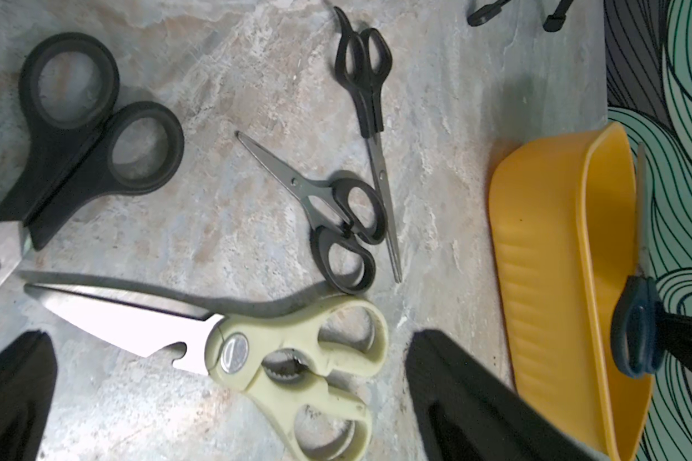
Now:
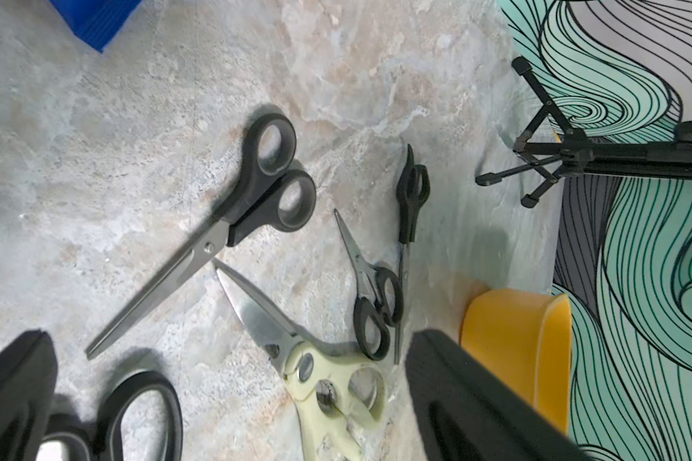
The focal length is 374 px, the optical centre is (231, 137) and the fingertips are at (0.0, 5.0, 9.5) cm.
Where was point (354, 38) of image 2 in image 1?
out of view
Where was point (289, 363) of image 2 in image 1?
[207, 356]
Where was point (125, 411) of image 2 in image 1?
out of view
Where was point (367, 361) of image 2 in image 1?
[343, 301]
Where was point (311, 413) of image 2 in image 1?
[266, 396]
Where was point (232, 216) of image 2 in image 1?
[21, 209]
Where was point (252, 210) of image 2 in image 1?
[62, 186]
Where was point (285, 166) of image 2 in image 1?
[104, 107]
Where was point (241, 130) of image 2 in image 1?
[8, 79]
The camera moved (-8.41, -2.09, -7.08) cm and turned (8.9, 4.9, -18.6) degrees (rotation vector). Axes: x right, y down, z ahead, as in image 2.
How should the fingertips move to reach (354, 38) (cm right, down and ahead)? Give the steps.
In image 1: out of view, so can't triangulate
Depth by eye ≈ 25.8 cm
Right of the camera ≈ 8.5 cm
Down from the camera ≈ -6.4 cm
From the fingertips = (right, down, depth) − fingertips = (8.5, -6.4, 25.8) − (0.0, 5.0, 9.5) = (8.5, -11.4, 16.3) cm
Between the fingers? no
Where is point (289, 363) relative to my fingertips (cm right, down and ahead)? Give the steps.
In image 1: (207, 356)
Lens distortion: small
With the camera's turn undone = (207, 356) rotated by (-8.9, -4.9, 18.6) degrees = (82, 419)
Shift in x = 82 − 289 = -207 px
Pixels from centre = 82 − 231 = -149 px
Depth = (focal length × move right − pixels from centre × move ahead) / shift = (374 × (-8.41) − (-149) × (-7.08)) / (-207) = (-3145.34 − 1054.92) / (-207) = -4200.26 / (-207) = 20.3 cm
Right of the camera ≈ 3.1 cm
Down from the camera ≈ 11.5 cm
From the fingertips = (right, down, depth) − fingertips = (3.1, 11.5, 20.3) − (0.0, 5.0, 9.5) = (3.1, 6.5, 10.8) cm
Between the fingers? no
